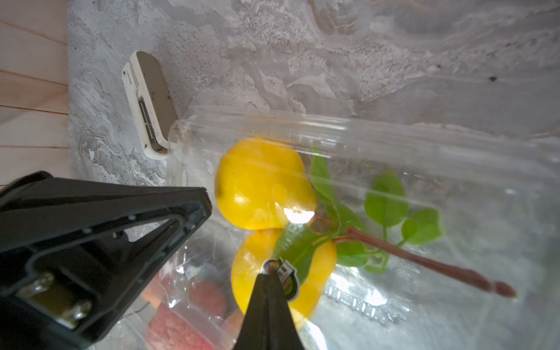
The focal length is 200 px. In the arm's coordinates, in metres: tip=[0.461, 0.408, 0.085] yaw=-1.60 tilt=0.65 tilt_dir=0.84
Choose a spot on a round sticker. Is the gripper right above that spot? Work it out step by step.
Round sticker: pixel (285, 277)
Where the gripper would land: (312, 237)
Offset right in the picture ~ 0.007 m (measured in the arm's xy plane; from this camera angle, the point appears left of the landing spot)
Offset up in the picture ~ 0.004 m
Picture right, in the arm's axes = (cos(yaw), sin(yaw)) = (cos(-1.60), sin(-1.60)) = (-0.029, -1.000)
Picture up, in the arm's axes = (-sin(yaw), cos(yaw)) = (1.000, -0.029)
Move = offset right * picture right + offset up * picture up = 0.007 * (-0.029, -1.000) + 0.004 * (1.000, -0.029) = (0.004, -0.007) m
Target = tip + move = (0.461, 0.408) + (0.004, -0.007) = (0.465, 0.401) m
Length of the move = sqrt(0.004**2 + (-0.007)**2) = 0.008 m
Lined up (within 0.02 m)? 0.008 < 0.02, so yes
